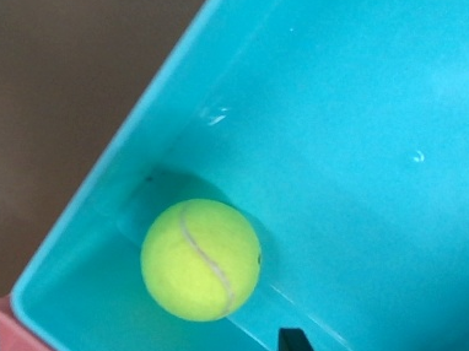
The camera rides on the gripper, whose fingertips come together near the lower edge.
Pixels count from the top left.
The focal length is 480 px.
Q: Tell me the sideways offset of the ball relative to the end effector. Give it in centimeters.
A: 2.6 cm to the right
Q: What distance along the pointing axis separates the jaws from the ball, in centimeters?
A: 8.6 cm
